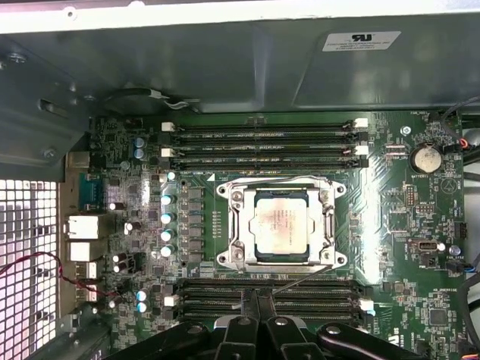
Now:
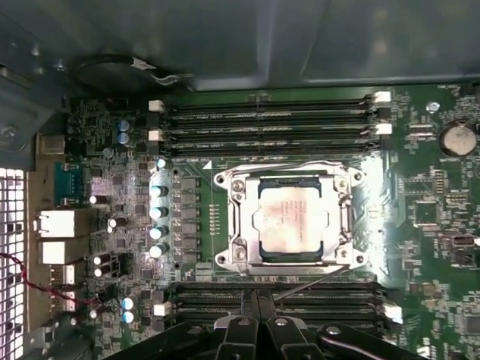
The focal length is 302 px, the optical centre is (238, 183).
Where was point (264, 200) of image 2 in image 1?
[259, 209]
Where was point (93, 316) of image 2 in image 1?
[112, 306]
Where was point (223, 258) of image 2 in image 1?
[223, 258]
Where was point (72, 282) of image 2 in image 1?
[94, 276]
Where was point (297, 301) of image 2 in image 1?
[287, 295]
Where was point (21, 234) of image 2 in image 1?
[54, 236]
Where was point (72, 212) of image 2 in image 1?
[96, 217]
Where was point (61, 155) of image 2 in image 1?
[85, 168]
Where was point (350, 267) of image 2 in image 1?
[333, 267]
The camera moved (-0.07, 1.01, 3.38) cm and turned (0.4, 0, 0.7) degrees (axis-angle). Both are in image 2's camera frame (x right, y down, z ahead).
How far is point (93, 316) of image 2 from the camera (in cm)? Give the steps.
Same point in image 1: (112, 306)
Lens distortion: small
With the camera's turn undone = (112, 306) rotated by (-0.4, 0, -0.7) degrees = (113, 310)
Parallax in x = 113 - 93 = 20 px
Pixels from centre = 113 - 238 = -125 px
Depth = (focal length * move right - pixels from centre * move ahead) / parallax = (302 * (-0.07) - (-125) * 3.38) / 20 = (-21.14 - (-422.5)) / 20 = 401.36 / 20 = 20.1 cm
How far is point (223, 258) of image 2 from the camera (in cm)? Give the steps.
Same point in image 1: (223, 258)
Lens distortion: small
With the camera's turn undone = (223, 258) rotated by (-0.4, 0, -0.7) degrees = (224, 260)
Parallax in y = 260 - 258 = 2 px, too small to triangulate
Estimated depth: about 21.1 cm
